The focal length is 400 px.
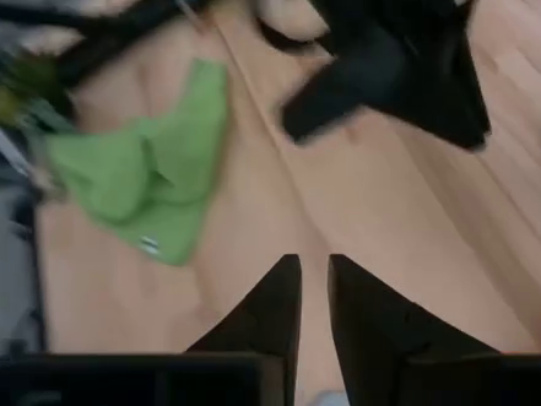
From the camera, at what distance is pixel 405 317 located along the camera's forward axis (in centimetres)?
7.0

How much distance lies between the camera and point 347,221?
384mm

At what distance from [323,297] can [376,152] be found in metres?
0.15

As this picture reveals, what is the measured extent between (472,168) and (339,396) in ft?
0.76

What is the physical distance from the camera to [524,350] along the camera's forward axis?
29.8 centimetres

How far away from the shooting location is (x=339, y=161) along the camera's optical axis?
0.41 metres

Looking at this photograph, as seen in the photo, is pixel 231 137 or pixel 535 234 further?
pixel 231 137

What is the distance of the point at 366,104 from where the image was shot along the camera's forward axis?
150mm

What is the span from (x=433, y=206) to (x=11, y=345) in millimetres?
464

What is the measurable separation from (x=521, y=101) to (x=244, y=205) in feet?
0.95

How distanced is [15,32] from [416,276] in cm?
59.8

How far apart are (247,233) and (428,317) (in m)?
0.35

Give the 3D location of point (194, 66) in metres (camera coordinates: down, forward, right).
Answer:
(-0.180, 0.526, -0.100)

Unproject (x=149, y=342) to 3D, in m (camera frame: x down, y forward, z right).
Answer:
(0.145, 0.416, -0.126)

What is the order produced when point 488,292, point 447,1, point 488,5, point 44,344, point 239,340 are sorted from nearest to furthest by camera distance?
point 239,340 < point 447,1 < point 488,292 < point 488,5 < point 44,344

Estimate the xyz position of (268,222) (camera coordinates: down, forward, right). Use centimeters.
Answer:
(2.0, 41.5, -0.2)

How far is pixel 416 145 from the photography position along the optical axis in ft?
1.27

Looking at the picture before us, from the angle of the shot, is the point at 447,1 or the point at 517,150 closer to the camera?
the point at 447,1

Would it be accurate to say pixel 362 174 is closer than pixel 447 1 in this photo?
No

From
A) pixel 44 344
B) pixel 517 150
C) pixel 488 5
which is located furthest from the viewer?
pixel 44 344

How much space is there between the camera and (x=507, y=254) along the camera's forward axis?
324mm

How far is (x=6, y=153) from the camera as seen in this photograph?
577 mm

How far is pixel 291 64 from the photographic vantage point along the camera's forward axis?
478mm
